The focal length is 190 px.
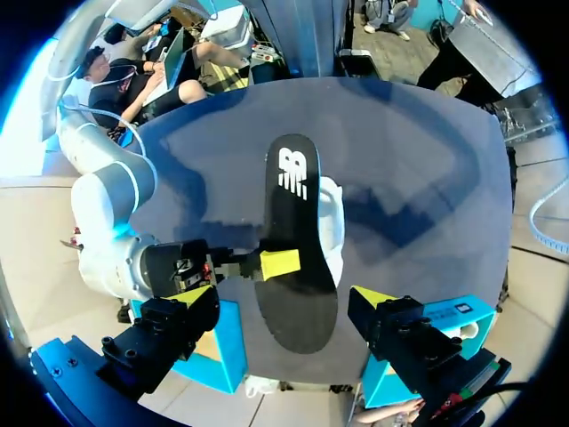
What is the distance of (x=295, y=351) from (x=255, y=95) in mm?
590

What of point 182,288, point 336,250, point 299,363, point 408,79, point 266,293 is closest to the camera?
point 182,288

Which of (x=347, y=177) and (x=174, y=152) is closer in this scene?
(x=347, y=177)

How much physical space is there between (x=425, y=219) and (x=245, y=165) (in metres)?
0.49

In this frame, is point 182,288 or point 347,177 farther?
point 347,177

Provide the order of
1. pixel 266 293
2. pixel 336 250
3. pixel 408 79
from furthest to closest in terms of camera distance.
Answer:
pixel 408 79 > pixel 336 250 > pixel 266 293

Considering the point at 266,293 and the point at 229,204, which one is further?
the point at 229,204

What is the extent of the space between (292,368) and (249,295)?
0.31 metres

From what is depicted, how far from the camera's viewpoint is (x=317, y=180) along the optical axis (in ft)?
0.62

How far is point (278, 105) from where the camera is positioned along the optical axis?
1.460ft

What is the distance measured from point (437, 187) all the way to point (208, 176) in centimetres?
63.5

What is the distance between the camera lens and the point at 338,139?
1.377 ft

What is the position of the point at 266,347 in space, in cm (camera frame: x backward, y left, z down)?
(-49.0, 5.2, 40.7)

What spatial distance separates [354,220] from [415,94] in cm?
43.3

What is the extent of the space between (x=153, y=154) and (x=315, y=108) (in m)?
0.58

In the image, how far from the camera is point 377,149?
400 millimetres

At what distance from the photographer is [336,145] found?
42.2 cm

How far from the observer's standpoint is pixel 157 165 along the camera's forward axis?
0.54m

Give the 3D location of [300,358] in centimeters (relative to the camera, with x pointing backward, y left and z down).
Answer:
(-46.8, -5.7, 43.8)

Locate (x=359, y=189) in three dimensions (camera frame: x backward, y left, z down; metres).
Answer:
(-0.416, -0.182, -0.068)

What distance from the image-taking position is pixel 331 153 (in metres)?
0.43

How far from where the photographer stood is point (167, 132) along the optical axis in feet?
1.74

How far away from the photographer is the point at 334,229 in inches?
13.63
